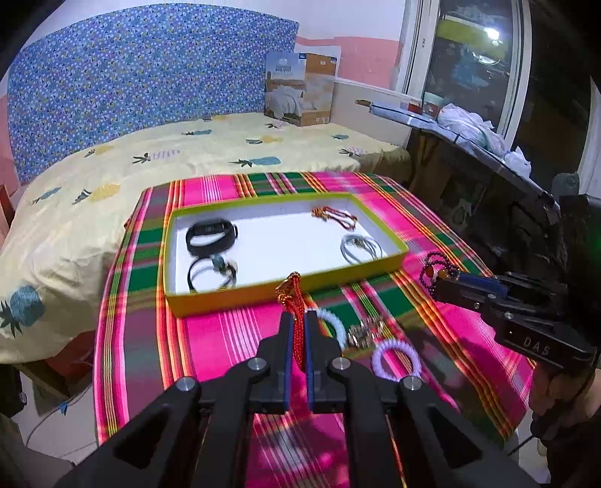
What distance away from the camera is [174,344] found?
17.5 cm

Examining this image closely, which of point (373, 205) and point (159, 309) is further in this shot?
point (373, 205)

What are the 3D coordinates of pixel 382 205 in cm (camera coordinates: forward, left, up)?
(42.8, -16.9, 10.5)

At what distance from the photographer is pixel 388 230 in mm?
302

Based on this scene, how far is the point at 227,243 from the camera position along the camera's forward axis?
27.0 cm

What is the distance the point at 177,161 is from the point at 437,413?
863 millimetres

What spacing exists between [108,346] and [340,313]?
23.7 centimetres

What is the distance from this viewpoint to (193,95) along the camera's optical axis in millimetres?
1042

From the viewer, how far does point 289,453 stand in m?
0.12

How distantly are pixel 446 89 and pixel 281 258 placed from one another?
1563mm

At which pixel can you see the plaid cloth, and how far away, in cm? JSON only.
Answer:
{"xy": [233, 338], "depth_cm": 19.2}

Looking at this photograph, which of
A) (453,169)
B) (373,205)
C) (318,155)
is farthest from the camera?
(453,169)

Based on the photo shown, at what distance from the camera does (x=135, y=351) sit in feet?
0.52

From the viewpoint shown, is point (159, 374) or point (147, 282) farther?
point (147, 282)

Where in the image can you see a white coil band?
(334, 323)

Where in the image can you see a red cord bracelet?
(293, 300)

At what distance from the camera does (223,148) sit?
812 millimetres

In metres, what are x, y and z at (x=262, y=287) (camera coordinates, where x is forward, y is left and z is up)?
(0.207, 0.031, -0.027)

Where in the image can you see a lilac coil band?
(394, 360)

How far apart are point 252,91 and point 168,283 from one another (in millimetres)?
1640

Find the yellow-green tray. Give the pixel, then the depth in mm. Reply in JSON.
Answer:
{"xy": [263, 295], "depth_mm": 215}

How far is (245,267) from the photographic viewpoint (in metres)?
0.26
